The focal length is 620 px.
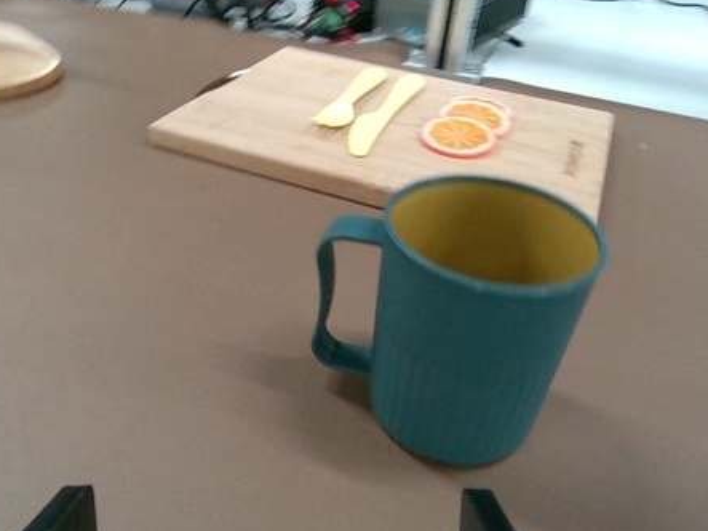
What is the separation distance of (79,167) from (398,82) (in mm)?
291

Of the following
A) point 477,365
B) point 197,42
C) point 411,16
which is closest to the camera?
point 477,365

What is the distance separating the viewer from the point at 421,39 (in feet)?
2.523

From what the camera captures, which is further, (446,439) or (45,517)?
(446,439)

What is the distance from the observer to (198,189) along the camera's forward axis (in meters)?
0.431

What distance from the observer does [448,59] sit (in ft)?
2.145

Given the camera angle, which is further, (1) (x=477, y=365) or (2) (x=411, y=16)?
(2) (x=411, y=16)

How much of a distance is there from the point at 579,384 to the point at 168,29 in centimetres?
63.5

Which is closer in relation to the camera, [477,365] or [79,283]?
[477,365]

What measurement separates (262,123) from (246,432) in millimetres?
293

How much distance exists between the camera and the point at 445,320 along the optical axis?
0.218 metres

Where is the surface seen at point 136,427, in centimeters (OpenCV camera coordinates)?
(-9.4, 7.0, 26.0)

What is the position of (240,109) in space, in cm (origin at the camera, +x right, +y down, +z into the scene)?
(-9.4, -12.8, 51.1)

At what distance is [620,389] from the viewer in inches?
12.23

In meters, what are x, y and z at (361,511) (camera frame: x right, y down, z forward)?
(0.003, 0.096, 0.240)

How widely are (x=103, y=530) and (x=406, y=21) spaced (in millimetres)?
693

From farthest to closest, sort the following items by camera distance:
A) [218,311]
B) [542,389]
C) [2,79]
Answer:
[2,79] > [218,311] > [542,389]

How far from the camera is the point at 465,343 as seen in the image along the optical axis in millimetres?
219

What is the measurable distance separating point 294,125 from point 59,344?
266mm

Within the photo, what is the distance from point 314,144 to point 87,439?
28.3 cm

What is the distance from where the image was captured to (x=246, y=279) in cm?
35.3

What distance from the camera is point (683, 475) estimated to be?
271mm

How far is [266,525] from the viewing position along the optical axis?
0.756 feet
